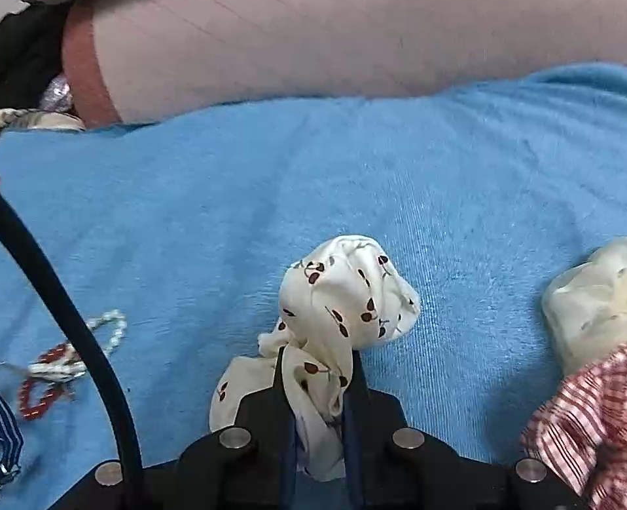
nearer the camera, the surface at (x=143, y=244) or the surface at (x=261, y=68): the surface at (x=143, y=244)
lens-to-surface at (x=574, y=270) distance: 16.9 cm
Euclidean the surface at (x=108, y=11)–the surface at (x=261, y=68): 20.6 cm
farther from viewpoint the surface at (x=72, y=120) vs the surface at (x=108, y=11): the surface at (x=72, y=120)
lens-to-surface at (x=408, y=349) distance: 18.0 cm
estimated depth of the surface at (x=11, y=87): 47.2 cm
